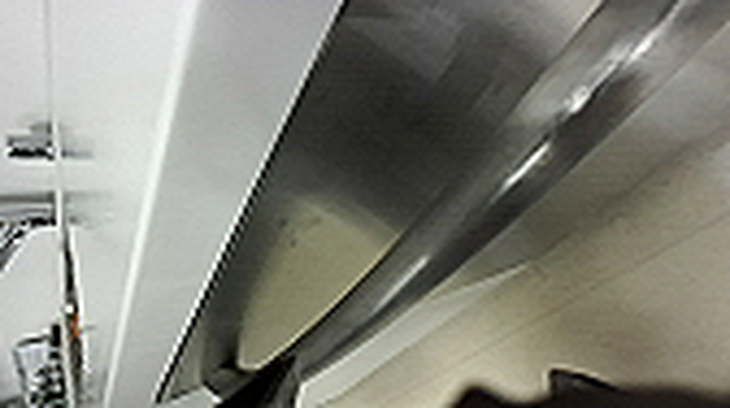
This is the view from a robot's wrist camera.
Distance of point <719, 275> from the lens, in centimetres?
67.6cm

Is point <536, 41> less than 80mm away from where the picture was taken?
no

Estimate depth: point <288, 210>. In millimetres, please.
202mm

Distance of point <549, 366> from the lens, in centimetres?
89.6cm

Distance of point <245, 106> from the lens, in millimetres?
144mm

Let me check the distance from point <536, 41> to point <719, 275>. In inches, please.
29.9in

